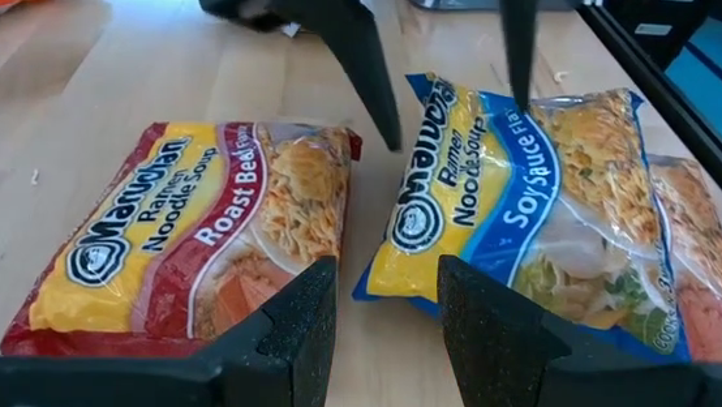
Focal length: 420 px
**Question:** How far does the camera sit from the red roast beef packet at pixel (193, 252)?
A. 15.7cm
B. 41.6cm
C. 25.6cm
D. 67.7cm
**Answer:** A

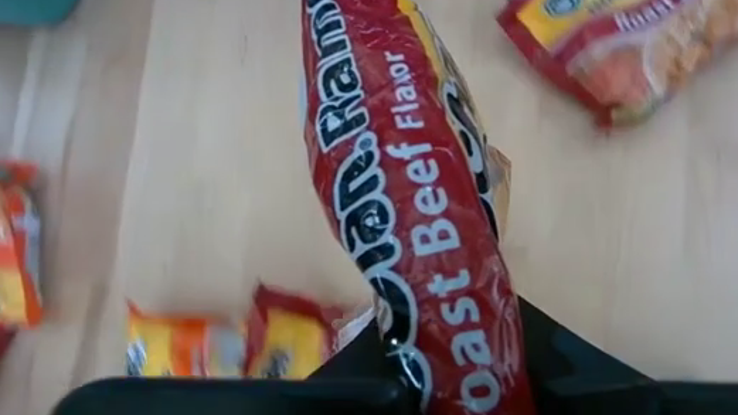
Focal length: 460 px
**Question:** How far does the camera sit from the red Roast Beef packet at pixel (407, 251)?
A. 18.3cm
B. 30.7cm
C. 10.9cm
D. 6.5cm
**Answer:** D

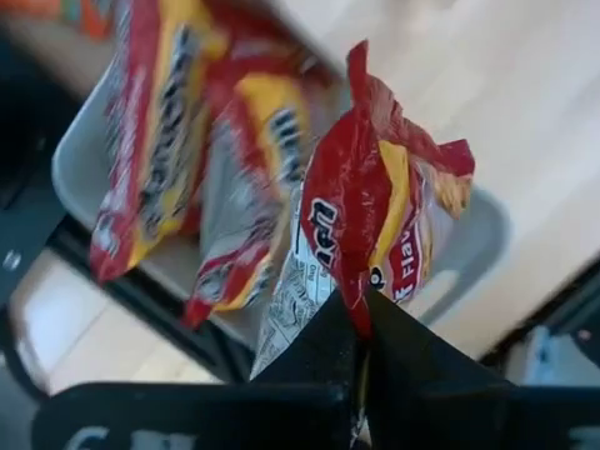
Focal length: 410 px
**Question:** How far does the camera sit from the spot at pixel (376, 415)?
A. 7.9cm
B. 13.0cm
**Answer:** A

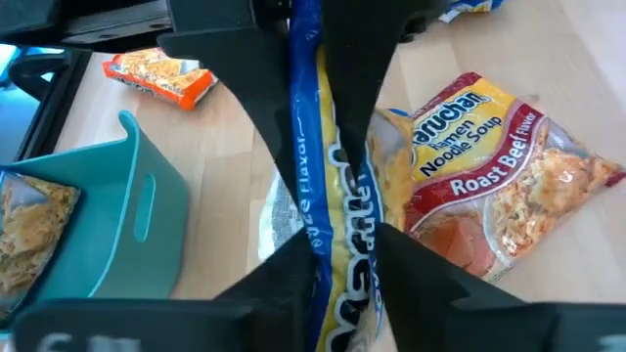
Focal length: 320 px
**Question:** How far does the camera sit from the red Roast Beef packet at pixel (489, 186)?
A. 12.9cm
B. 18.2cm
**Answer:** B

